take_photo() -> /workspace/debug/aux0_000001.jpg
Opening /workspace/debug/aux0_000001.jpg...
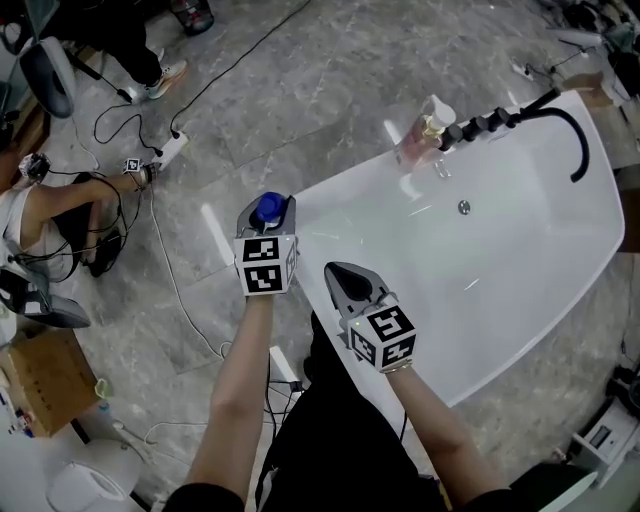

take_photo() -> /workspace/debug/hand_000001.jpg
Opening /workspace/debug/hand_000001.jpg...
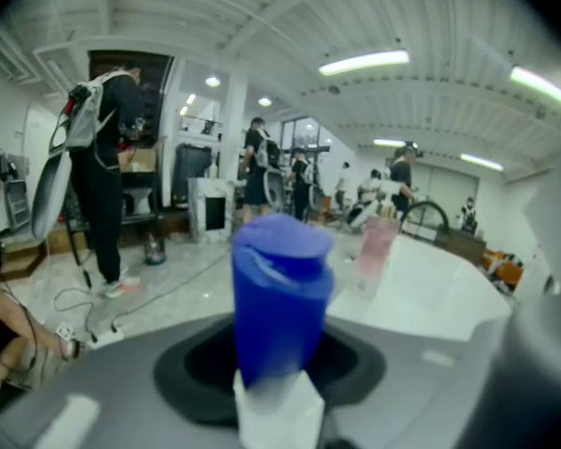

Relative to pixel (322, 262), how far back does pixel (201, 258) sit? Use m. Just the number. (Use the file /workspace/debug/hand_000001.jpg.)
1.30
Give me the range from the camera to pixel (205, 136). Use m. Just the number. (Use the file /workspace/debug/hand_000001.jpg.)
6.27
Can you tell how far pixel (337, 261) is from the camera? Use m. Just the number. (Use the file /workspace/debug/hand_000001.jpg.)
1.87
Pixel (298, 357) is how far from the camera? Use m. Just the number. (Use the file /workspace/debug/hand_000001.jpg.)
0.07
